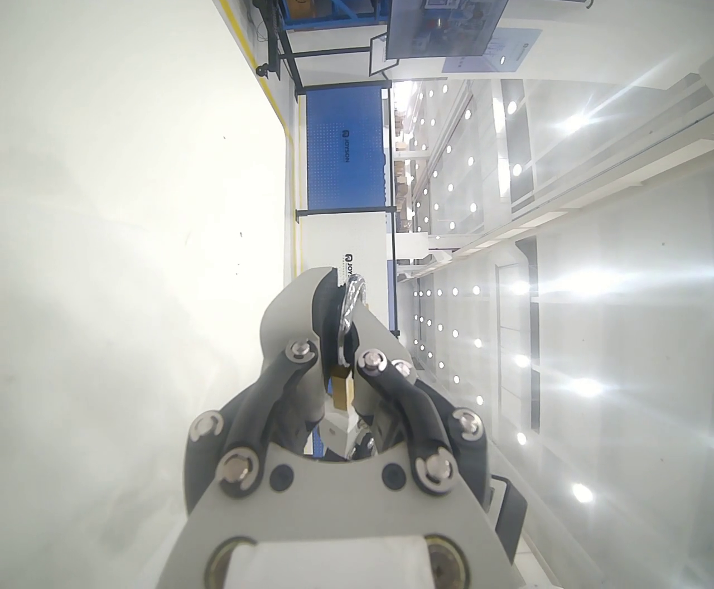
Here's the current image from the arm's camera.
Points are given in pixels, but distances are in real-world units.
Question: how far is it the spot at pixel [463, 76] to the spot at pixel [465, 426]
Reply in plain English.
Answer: approx 3.163 meters

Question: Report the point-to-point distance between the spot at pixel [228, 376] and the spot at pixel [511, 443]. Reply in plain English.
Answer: Around 6.302 meters, point to point.

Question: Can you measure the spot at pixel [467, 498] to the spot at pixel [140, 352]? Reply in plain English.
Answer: Around 0.258 meters.

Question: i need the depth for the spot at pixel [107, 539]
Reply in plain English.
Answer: About 0.180 meters from the camera.

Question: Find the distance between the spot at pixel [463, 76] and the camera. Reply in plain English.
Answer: The depth is 2.300 meters.

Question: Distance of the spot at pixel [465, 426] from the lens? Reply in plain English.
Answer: I'd estimate 0.075 meters.

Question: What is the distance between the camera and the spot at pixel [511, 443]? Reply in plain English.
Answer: I'd estimate 4.964 meters.

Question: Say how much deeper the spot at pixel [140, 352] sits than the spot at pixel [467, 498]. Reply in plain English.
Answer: 0.160 meters.

